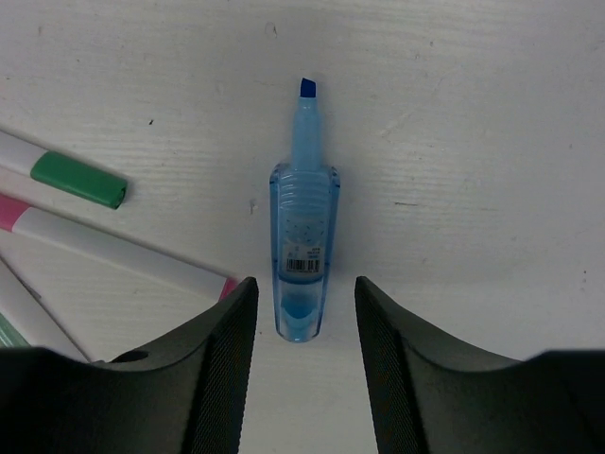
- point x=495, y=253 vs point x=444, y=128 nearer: point x=444, y=128
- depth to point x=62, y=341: 18.0 cm
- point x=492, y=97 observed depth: 13.5 cm
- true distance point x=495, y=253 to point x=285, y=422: 14.8 cm
